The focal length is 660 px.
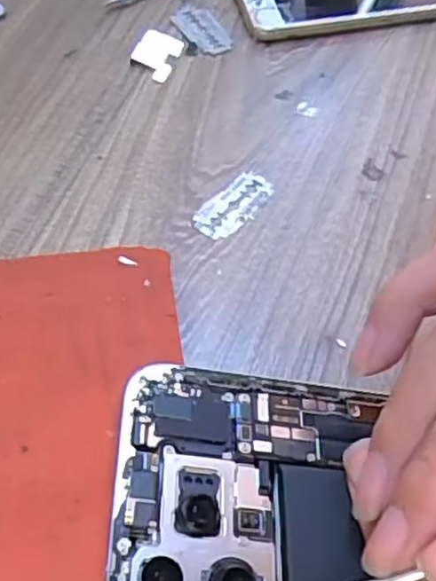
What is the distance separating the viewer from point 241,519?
18.0cm

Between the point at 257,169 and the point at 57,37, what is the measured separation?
5.64 inches

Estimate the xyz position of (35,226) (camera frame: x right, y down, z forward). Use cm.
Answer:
(-8.1, -2.9, 29.4)

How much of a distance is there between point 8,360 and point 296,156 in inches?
6.97

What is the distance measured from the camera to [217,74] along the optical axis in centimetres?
35.5

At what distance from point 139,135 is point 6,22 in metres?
0.120

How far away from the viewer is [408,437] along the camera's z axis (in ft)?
0.556

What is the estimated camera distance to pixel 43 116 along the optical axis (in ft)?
1.097

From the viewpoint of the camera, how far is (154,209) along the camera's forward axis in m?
0.301

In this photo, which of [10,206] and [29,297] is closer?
[29,297]

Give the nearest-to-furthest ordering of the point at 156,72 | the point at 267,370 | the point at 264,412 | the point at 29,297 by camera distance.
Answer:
the point at 264,412, the point at 29,297, the point at 267,370, the point at 156,72

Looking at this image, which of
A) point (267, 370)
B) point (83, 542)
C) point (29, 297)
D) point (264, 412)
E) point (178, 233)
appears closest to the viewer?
point (83, 542)

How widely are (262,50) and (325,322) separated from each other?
17.2 cm

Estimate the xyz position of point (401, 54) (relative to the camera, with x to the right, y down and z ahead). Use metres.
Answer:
(0.096, -0.124, 0.370)

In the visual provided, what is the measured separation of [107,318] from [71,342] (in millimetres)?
14

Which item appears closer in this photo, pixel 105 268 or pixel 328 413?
pixel 328 413

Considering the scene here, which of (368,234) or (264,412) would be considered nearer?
(264,412)

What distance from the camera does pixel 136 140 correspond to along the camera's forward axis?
0.327 m

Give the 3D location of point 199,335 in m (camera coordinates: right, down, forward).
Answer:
(-0.008, 0.018, 0.264)

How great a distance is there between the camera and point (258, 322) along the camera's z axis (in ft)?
0.885

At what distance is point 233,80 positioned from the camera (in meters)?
0.355

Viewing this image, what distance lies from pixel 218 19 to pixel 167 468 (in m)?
0.284

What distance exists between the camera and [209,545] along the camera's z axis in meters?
0.173
